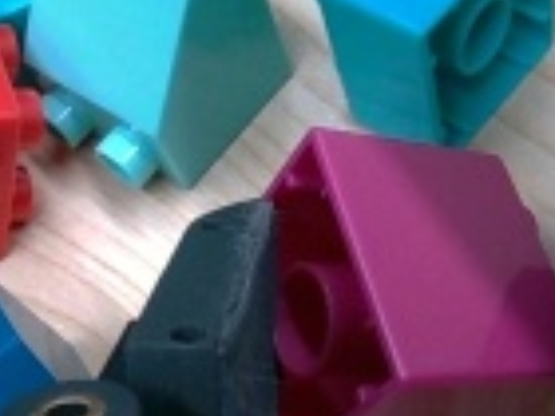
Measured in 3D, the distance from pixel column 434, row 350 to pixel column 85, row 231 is 8cm.
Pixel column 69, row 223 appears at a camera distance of 15cm.
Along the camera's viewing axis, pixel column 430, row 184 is 10cm out.
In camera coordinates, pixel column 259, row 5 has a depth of 14cm.
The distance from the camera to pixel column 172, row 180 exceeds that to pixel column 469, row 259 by 5cm.
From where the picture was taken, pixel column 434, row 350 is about 8cm away.
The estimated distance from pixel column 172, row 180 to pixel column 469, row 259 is 6cm.
